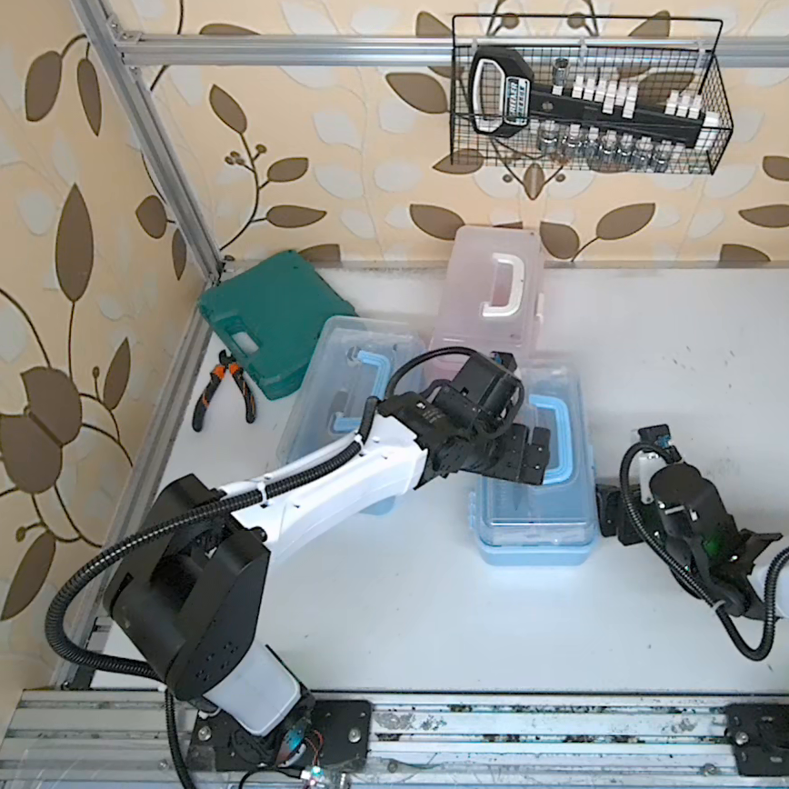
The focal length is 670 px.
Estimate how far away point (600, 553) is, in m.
0.871
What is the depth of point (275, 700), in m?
0.620
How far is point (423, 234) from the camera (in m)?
1.216
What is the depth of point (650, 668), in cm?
81.4
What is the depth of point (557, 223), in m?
1.205
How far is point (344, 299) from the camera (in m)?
1.144
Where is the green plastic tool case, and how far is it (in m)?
(283, 304), 1.112 m
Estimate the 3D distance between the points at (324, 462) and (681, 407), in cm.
71.1
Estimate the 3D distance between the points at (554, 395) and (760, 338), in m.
0.434
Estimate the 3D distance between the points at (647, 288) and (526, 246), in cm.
25.5
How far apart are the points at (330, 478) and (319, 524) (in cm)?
3.6
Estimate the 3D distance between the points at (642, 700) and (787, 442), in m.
0.429
